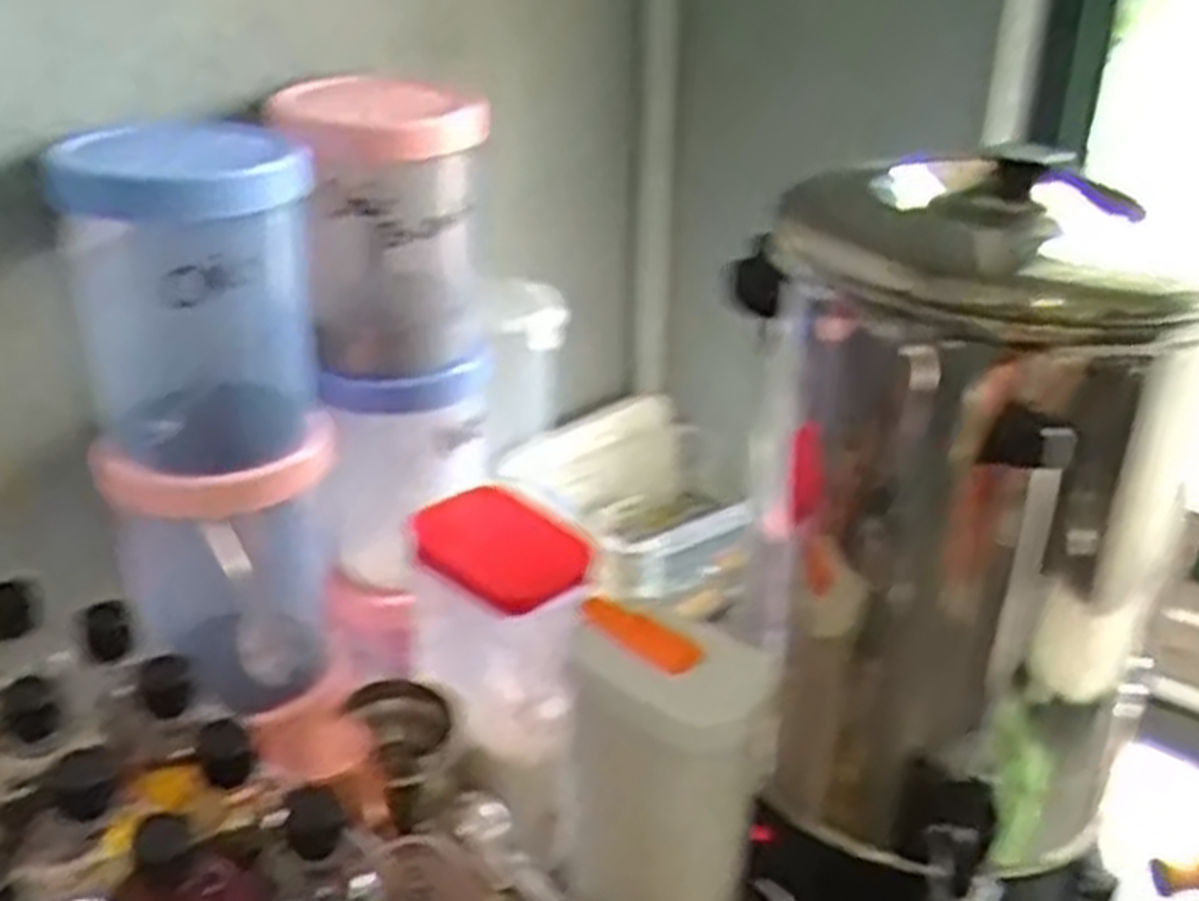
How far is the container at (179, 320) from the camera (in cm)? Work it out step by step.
Opposite edges: (179, 120), (179, 475)
True size ≈ 20.1 cm
Apparent size = 475 − 120 = 355 px
Focal length ≈ 1200 px
Depth = focal length × true size ÷ apparent size = 1200 × 20.1 ÷ 355 = 67.9 cm
